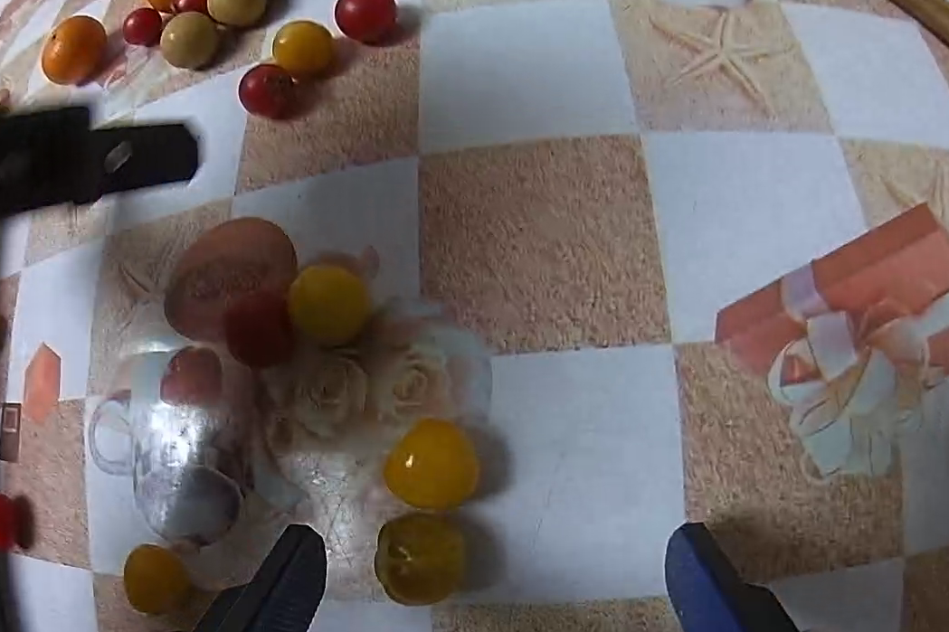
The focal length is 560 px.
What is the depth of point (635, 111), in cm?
14.8
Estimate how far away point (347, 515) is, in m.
0.144
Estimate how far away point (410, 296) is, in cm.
15.0
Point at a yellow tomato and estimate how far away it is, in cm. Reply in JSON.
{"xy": [429, 472], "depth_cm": 12.5}
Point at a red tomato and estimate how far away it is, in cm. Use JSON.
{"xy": [364, 11], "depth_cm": 15.2}
